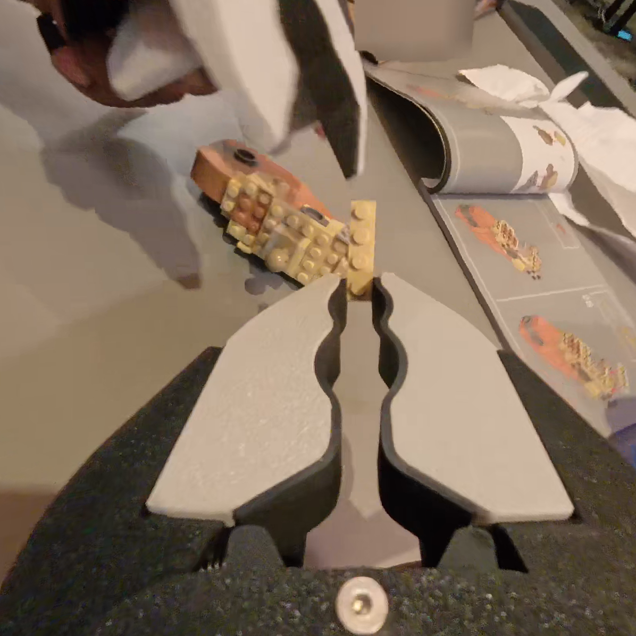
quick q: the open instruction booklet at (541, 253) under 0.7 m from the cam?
yes
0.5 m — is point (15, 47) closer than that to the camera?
yes
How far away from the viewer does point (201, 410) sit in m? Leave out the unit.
0.083
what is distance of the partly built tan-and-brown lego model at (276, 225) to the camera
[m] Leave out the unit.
0.198
